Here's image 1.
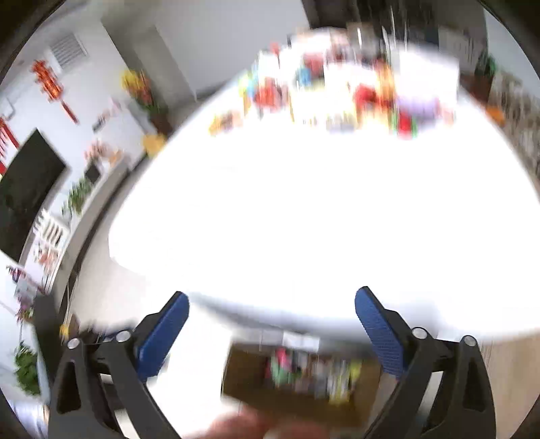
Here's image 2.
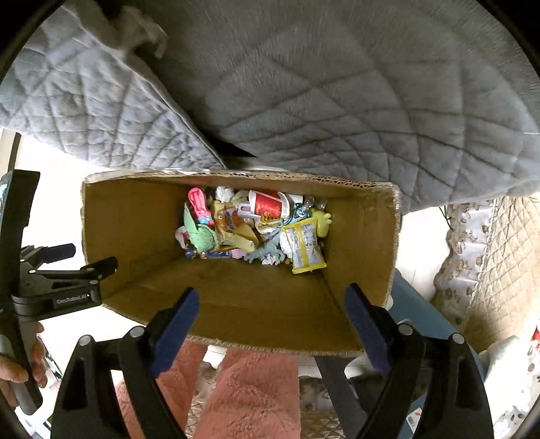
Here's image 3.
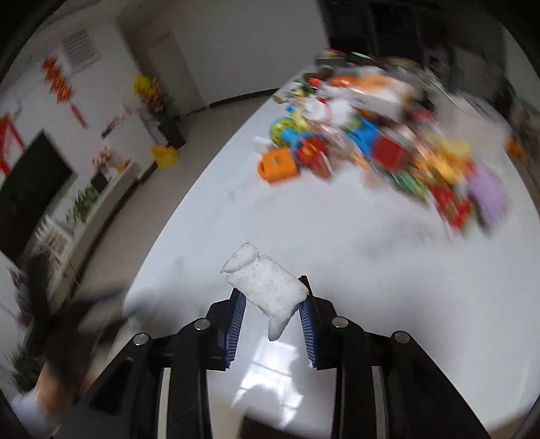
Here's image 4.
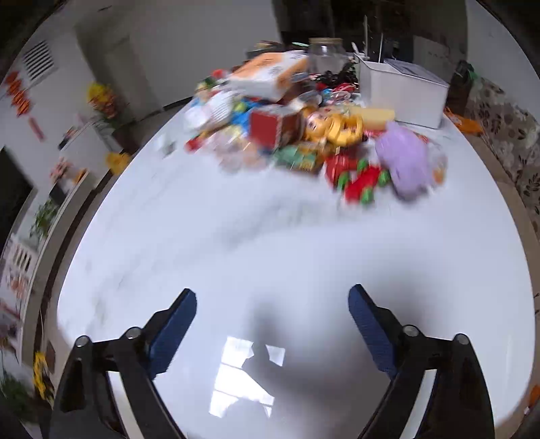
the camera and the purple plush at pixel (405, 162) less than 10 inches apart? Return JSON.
{"estimate": true}
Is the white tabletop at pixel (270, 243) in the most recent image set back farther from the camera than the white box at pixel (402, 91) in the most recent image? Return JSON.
{"estimate": false}
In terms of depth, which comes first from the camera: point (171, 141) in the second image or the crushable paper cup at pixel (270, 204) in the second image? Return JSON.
{"estimate": "point (171, 141) in the second image"}
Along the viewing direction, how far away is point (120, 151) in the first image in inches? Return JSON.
{"estimate_in": 76.2}
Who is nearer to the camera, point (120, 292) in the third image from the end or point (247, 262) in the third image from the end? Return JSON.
{"estimate": "point (120, 292) in the third image from the end"}
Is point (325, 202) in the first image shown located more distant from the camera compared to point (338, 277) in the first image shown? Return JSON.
{"estimate": true}
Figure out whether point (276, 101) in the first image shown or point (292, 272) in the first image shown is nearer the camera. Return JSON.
{"estimate": "point (292, 272) in the first image shown"}
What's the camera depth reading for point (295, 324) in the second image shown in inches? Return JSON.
{"estimate_in": 10.2}
